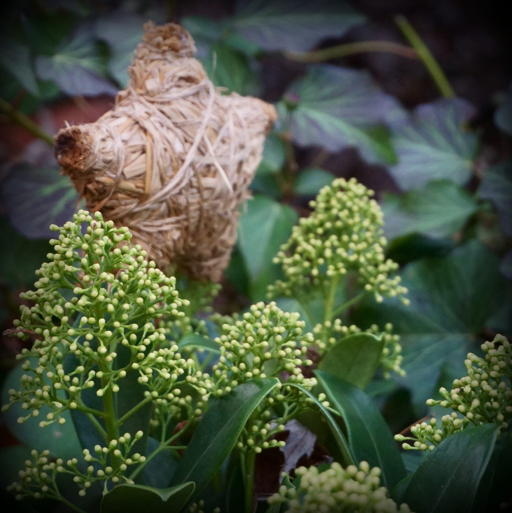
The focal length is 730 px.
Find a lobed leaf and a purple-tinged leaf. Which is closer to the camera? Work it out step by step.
Lobed leaf: at (339, 110), depth ≈ 34.7 cm
Purple-tinged leaf: at (297, 444), depth ≈ 23.0 cm
Comparison: 23.0 < 34.7
Closer: purple-tinged leaf
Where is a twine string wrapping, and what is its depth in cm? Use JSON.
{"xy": [170, 156], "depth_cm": 23.4}
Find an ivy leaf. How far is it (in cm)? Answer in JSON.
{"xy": [441, 314], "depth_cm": 31.1}
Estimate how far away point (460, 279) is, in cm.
31.3
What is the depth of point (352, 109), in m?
0.347
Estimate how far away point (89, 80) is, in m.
0.311
